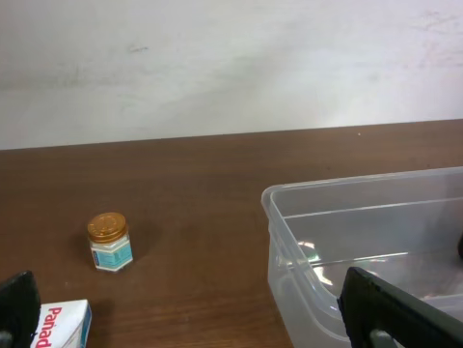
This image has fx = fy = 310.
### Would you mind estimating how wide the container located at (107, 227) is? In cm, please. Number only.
3.7

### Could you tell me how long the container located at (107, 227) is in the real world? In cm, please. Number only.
6.0

